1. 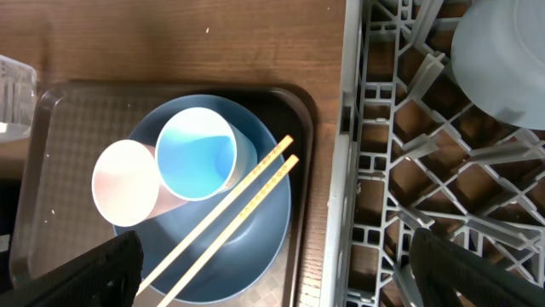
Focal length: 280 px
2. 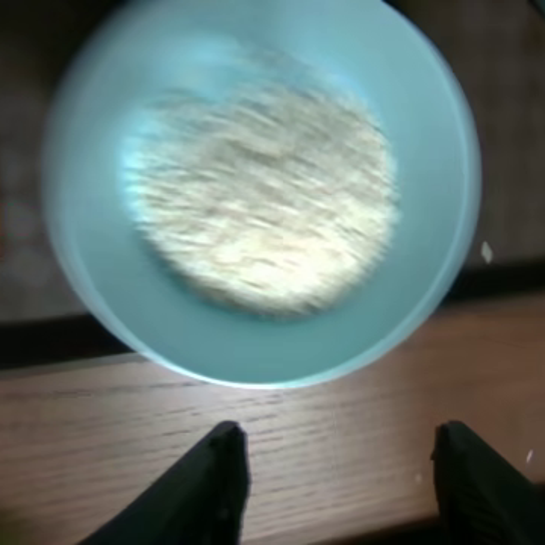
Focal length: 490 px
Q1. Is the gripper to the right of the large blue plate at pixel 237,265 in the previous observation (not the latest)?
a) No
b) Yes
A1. b

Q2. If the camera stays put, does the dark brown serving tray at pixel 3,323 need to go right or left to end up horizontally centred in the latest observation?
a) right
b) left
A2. a

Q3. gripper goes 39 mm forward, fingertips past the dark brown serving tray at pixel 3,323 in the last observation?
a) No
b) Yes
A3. a

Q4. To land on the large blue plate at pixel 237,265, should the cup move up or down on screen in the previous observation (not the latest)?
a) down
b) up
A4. a

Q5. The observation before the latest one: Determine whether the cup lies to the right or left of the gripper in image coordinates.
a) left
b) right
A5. a

